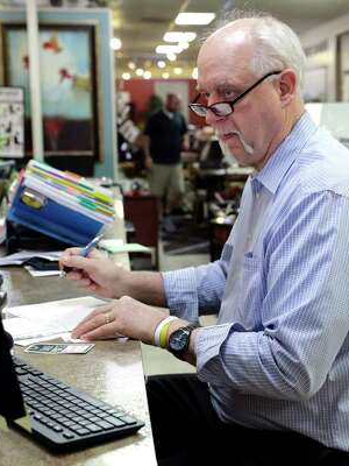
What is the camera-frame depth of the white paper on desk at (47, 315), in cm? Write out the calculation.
Edge pixels: (5, 315), (103, 303)
True size across the view: about 26.7 cm
Apparent size = sqrt((103 - 5)^2 + (315 - 303)^2) = 99 px
Focal length: about 750 px
Depth = focal length * true size / apparent size = 750 * 26.7 / 99 = 202.3 cm
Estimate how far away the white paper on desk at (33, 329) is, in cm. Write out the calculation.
Edge pixels: (4, 328), (72, 328)
True size across the view: about 16.8 cm
Apparent size = 72 - 4 = 68 px
Depth = focal length * true size / apparent size = 750 * 16.8 / 68 = 185.3 cm
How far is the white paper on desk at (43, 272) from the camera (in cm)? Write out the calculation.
Edge pixels: (23, 268), (62, 273)
True size across the view: about 13.0 cm
Apparent size = sqrt((62 - 23)^2 + (273 - 268)^2) = 39 px
Depth = focal length * true size / apparent size = 750 * 13.0 / 39 = 250.0 cm
